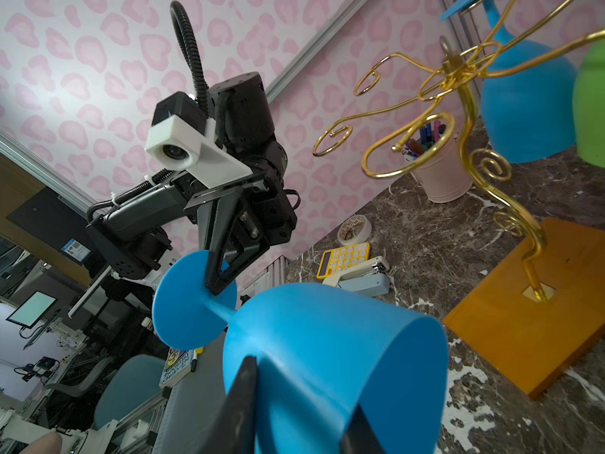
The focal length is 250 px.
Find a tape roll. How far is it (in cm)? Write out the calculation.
Pixel: (358, 220)
Edge pixels: (337, 233), (371, 226)
Span in pixels = sqrt((371 - 337)^2 + (233 - 226)^2) = 35 px
True span ≈ 9.8 cm
Distance = focal length * true span / span in pixels = 250 * 9.8 / 35 = 70.0 cm
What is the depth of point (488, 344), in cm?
33.0
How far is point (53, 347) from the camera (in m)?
2.72
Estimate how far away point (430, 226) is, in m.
0.54
